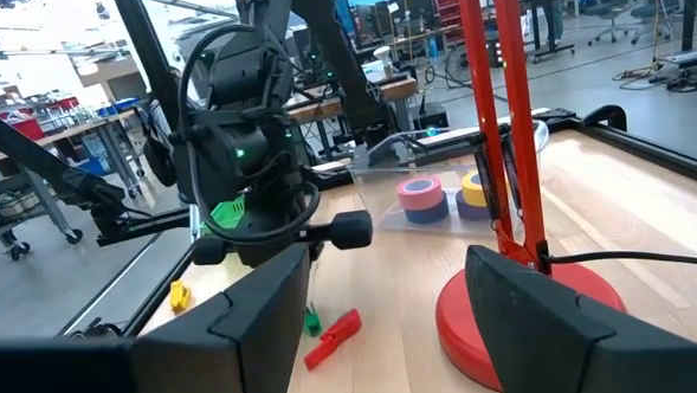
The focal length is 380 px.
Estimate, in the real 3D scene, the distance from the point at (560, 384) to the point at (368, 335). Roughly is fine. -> 12 inches
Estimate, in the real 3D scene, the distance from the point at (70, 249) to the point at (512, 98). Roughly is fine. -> 171 inches
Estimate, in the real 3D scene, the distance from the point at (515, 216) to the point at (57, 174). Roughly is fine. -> 34 inches
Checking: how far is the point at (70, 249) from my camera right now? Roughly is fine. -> 142 inches
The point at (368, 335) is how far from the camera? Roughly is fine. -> 14 inches
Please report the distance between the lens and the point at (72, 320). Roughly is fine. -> 92 inches
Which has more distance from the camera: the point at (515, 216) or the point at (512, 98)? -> The point at (515, 216)
